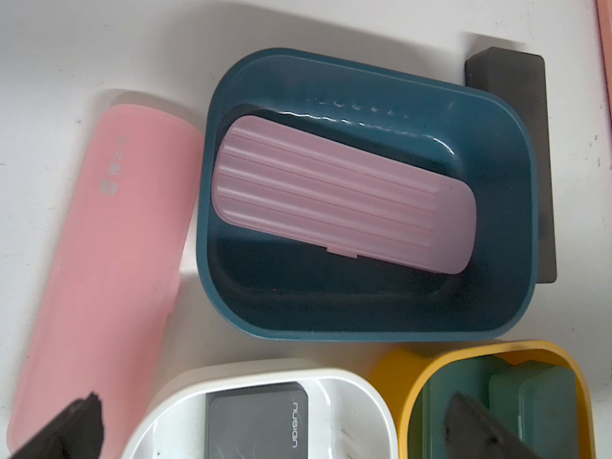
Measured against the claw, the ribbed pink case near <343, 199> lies right.
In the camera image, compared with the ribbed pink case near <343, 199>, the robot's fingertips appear lower.
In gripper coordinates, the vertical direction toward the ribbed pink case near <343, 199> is down.
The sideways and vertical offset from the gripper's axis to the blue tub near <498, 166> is 178 millimeters right and 23 millimeters down.
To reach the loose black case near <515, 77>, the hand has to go right.
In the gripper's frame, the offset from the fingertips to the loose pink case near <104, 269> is 109 millimeters left, 57 millimeters down and 134 millimeters forward.
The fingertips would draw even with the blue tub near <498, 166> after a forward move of 215 millimeters.
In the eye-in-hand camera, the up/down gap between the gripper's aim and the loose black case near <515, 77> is 29 millimeters up.
